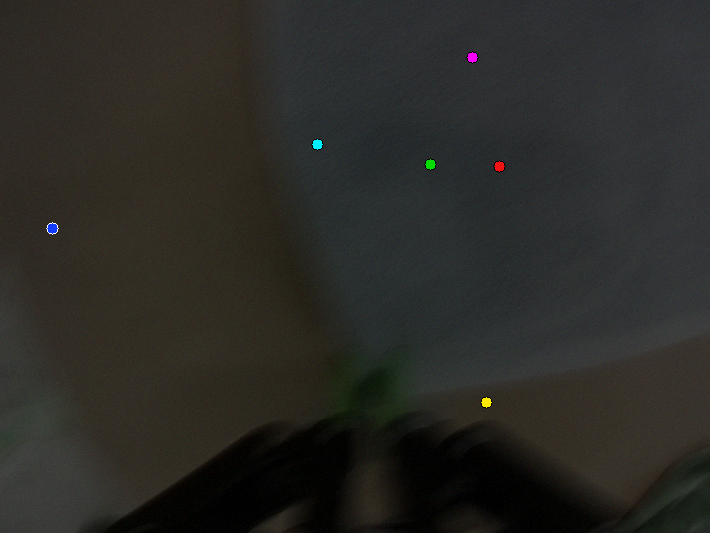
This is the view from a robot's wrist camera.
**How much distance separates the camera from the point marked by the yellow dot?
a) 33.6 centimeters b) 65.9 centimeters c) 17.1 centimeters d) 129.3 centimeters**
c

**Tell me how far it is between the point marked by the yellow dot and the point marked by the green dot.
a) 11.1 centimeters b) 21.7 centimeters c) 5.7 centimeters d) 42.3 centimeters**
a

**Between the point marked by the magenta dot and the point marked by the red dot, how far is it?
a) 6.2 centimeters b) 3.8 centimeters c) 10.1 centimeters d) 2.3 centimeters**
b

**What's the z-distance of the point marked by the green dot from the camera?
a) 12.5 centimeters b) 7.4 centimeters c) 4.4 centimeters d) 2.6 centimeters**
a

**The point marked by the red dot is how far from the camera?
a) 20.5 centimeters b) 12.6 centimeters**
b

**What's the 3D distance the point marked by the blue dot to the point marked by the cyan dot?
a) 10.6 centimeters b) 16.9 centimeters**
a

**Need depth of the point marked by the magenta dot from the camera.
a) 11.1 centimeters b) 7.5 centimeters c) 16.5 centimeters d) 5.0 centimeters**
a

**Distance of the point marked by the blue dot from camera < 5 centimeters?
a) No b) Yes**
a

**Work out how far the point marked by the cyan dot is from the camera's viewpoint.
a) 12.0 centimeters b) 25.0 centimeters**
a

